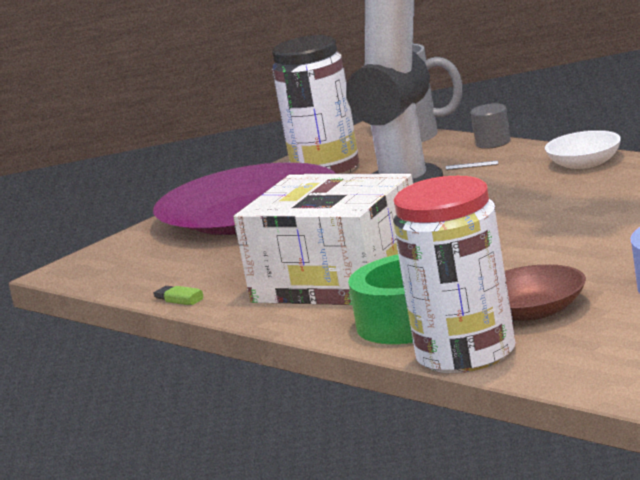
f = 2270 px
The plate at (225,195) lies at a distance from the cylinder at (490,126) of about 31 centimetres.
The depth of the cylinder at (490,126) exceeds that of the jar at (453,274) by 61 centimetres.
Of the box at (316,235) and the plate at (225,195), the one nearer the lens is the box.
By my estimate, the point at (286,63) is 250 centimetres from the camera.
The point at (627,89) appears at a camera distance of 570 centimetres.
